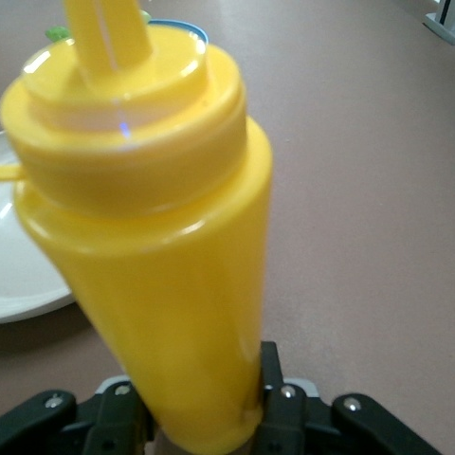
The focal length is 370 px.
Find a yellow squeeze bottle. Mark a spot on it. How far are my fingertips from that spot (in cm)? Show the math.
Where the fingertips would meet: at (217, 362), depth: about 16.4 cm
Yellow squeeze bottle: at (142, 190), depth: about 5.6 cm
Forward = object depth - fingertip depth = 5.6 - 16.4 = -10.8 cm
Right of the fingertips: about -0.4 cm
Down from the fingertips: about -6.6 cm
Total distance = sqrt(forward^2 + right^2 + down^2) = sqrt((-10.8)^2 + (-0.4)^2 + (-6.6)^2) = 12.7 cm
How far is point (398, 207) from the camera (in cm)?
24.1
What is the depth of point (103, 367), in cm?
18.2
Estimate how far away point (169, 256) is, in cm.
6.1
